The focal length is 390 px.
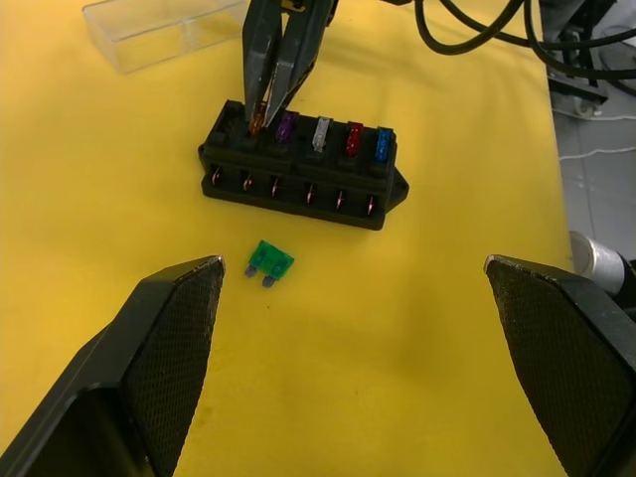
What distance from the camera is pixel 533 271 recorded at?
0.082 meters

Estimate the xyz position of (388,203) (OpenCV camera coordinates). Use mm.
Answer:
(35, -17, 198)

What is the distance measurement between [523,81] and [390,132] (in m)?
0.168

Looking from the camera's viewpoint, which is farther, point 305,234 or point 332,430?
point 305,234

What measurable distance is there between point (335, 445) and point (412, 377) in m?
0.042

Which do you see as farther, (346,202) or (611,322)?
(346,202)

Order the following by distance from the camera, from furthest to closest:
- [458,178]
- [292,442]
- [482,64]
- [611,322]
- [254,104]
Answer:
1. [482,64]
2. [458,178]
3. [254,104]
4. [292,442]
5. [611,322]

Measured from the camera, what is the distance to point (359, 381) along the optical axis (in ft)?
0.518

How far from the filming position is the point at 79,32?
251 mm

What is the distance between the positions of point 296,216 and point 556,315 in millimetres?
141

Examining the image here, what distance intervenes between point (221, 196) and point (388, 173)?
0.268ft

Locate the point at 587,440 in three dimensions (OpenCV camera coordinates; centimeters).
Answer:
(4.5, 3.4, 6.4)

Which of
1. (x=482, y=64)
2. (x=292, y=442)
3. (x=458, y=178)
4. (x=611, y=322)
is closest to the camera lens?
(x=611, y=322)

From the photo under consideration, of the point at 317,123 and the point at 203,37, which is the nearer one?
the point at 317,123

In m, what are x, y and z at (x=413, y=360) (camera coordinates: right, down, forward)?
(0.040, 0.052, 0.165)

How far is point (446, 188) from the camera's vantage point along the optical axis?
223 mm

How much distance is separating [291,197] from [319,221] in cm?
2.0

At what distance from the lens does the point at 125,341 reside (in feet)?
0.200

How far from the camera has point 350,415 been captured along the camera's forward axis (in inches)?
5.92

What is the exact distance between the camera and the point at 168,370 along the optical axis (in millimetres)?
68

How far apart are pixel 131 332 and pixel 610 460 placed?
0.079m

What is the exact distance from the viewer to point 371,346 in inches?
6.56

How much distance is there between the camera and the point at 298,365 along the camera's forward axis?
159mm
